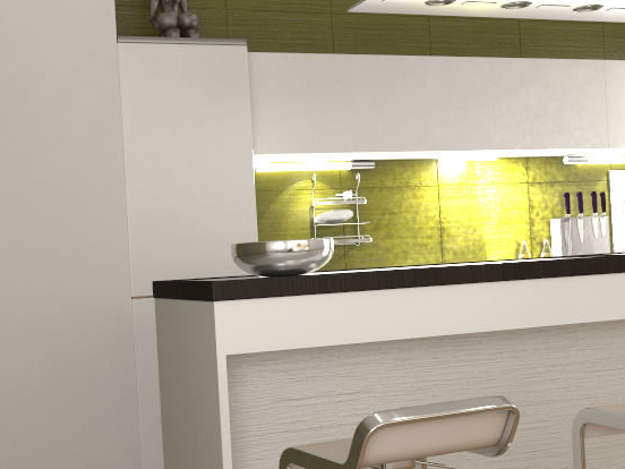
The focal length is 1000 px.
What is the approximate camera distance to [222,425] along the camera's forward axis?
2.60m

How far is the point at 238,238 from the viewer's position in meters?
4.06

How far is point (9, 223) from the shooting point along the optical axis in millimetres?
3711

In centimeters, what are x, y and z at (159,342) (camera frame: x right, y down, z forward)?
(-49, 34, 318)

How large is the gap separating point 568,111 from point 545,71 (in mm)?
224

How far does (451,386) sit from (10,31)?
2.09m

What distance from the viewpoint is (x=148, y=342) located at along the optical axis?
12.8ft

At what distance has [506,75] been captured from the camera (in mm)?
4741

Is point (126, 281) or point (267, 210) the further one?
point (267, 210)

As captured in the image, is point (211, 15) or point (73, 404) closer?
point (73, 404)

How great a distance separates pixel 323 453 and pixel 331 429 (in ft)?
2.32

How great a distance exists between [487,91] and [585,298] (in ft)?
6.07

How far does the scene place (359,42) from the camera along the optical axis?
190 inches

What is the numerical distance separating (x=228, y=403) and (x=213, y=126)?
5.54 ft

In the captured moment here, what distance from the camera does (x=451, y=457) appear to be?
10.1ft

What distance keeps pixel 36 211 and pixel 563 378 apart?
6.53ft

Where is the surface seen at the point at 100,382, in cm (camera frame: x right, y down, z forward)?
(-81, 57, 381)

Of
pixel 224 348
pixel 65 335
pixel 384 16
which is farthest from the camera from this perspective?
pixel 384 16

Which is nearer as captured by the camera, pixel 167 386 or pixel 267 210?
pixel 167 386

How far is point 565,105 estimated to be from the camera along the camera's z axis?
15.9 feet

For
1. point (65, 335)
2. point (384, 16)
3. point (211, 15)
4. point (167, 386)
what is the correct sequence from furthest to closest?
point (384, 16) > point (211, 15) > point (65, 335) > point (167, 386)

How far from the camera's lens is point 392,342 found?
3.03 metres

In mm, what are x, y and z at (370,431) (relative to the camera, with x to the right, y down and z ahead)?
(118, 398, 2028)
